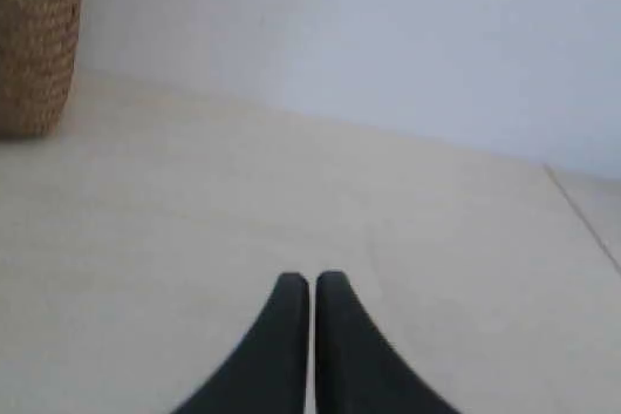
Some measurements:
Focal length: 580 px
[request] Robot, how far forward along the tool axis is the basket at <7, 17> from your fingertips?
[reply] 36.0 cm
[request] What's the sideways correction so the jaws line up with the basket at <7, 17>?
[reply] 23.7 cm to the left
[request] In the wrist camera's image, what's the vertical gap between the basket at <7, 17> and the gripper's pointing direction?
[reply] 1.7 cm up
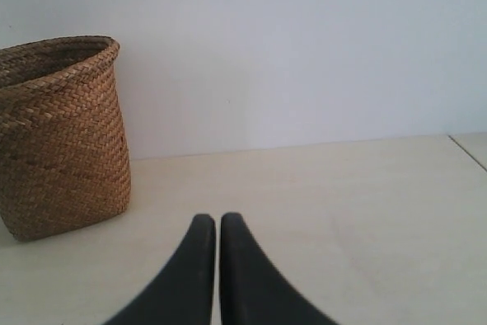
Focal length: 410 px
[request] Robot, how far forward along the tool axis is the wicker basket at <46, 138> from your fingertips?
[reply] 37.1 cm
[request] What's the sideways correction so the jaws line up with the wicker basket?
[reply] 21.2 cm to the left
